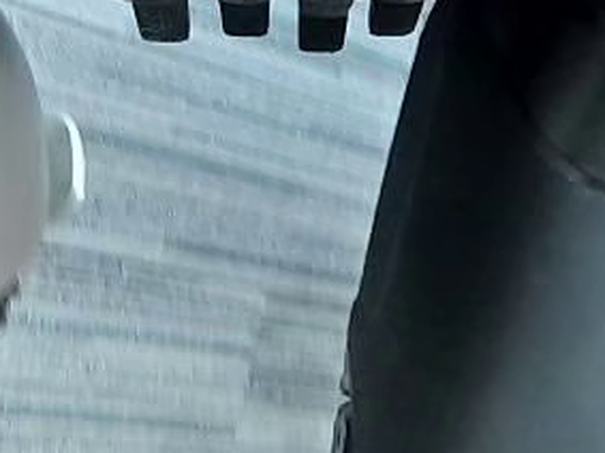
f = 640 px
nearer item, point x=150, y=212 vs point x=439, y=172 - point x=439, y=172
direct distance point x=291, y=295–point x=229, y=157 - 0.141 metres
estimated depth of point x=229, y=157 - 0.566 metres
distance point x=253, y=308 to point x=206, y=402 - 0.087 metres
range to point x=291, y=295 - 0.602 metres
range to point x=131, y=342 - 0.537 metres
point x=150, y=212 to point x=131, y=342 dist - 0.107 metres
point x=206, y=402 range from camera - 0.569 metres
